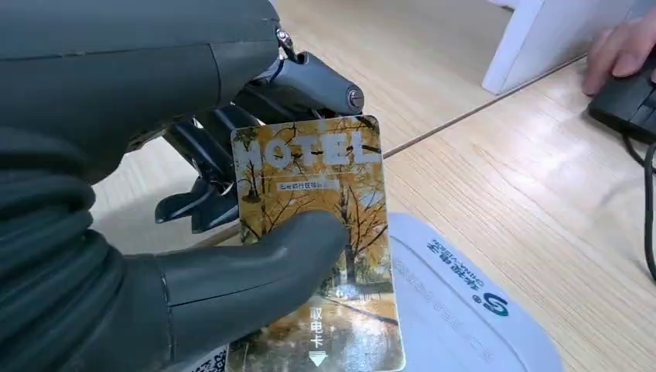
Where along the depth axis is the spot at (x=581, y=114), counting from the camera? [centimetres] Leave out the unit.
21
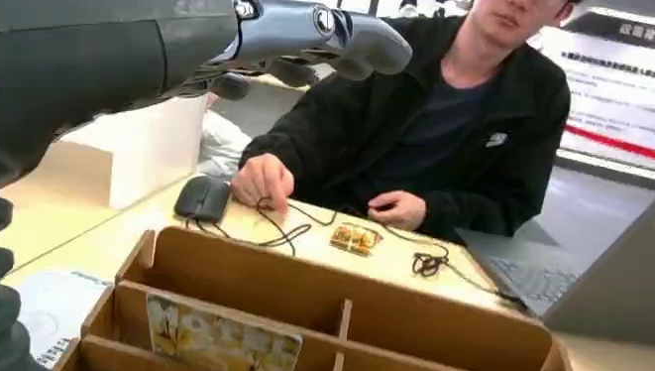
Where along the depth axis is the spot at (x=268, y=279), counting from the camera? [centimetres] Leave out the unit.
20
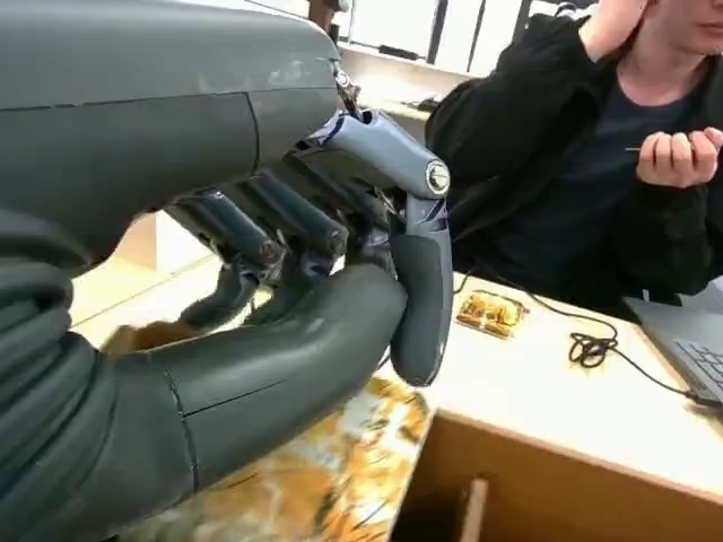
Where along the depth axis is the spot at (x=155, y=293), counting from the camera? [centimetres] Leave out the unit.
41
